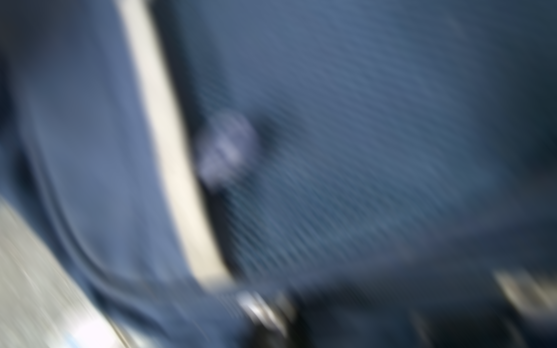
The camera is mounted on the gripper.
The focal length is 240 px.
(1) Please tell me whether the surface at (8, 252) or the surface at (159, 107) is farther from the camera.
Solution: The surface at (8, 252)
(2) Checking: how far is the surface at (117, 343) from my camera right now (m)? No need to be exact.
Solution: ~0.19 m
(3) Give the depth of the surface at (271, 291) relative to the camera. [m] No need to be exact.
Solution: ~0.08 m
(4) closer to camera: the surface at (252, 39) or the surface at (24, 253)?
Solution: The surface at (252, 39)
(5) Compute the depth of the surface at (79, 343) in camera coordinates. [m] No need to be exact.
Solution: ~0.19 m
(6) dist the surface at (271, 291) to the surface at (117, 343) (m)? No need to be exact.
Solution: ~0.18 m
